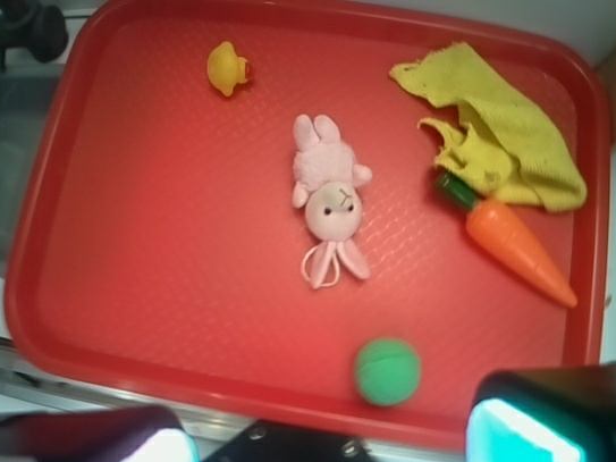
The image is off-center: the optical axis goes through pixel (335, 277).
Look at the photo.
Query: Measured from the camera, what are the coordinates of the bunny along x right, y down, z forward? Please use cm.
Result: (-0.4, -6.4, 23.3)
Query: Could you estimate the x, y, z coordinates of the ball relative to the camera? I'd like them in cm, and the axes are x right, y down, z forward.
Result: (3.1, 5.4, 22.0)
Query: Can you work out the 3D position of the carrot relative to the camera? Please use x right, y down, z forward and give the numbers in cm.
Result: (10.0, -3.3, 23.5)
